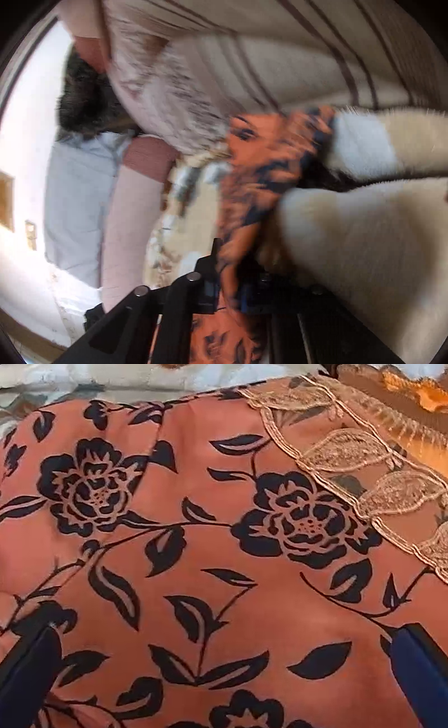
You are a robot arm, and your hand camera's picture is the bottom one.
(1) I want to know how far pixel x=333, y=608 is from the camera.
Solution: approx. 158 mm
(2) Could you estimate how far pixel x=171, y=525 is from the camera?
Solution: approx. 200 mm
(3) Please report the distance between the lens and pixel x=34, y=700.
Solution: approx. 89 mm
